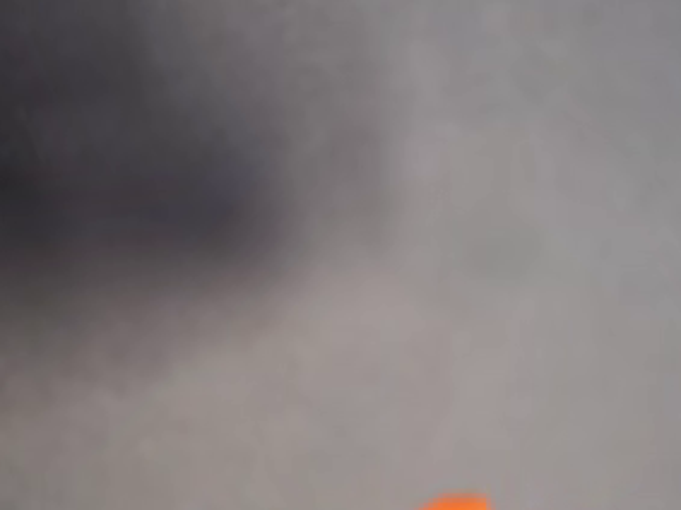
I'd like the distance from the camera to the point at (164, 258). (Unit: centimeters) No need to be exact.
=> 13 centimeters
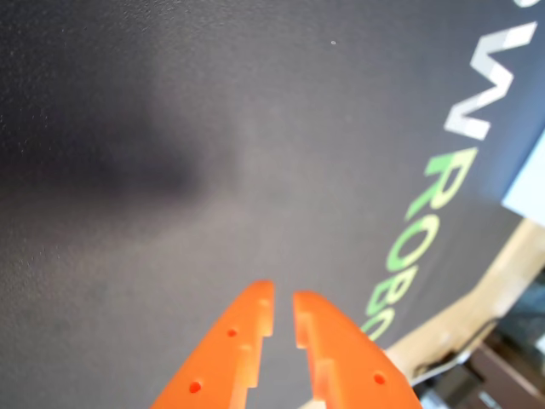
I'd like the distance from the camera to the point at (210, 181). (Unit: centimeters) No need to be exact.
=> 13 centimeters
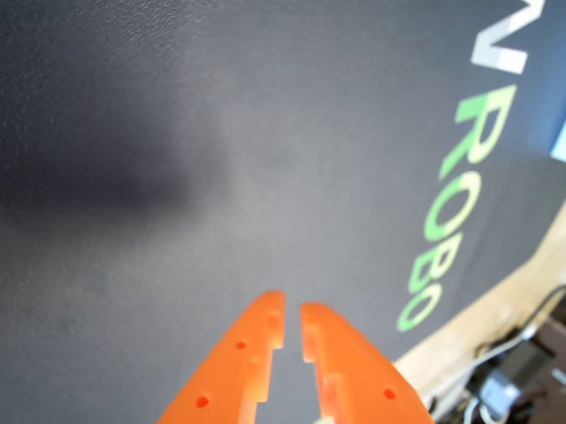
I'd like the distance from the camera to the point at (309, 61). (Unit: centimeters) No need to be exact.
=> 12 centimeters
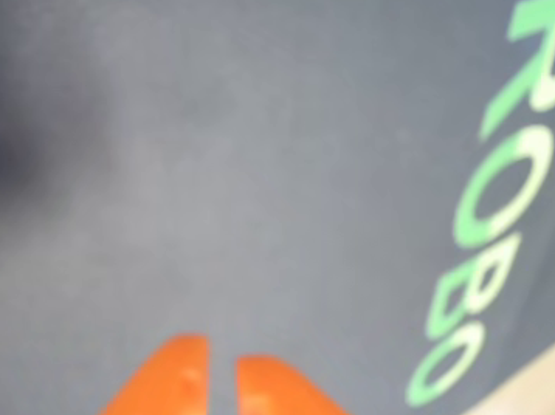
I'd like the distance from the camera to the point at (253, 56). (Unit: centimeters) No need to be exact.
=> 13 centimeters
